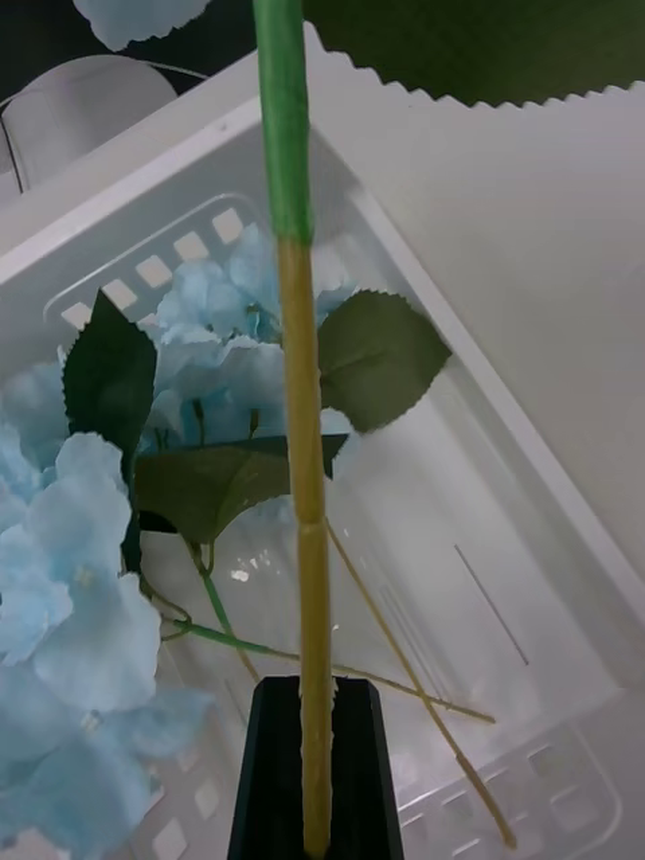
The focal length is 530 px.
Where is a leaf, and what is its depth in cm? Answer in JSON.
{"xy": [370, 359], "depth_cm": 32.9}
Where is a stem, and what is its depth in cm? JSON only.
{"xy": [489, 801], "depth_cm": 26.3}
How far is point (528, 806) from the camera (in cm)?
24.9
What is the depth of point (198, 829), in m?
0.269
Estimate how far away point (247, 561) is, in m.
0.332
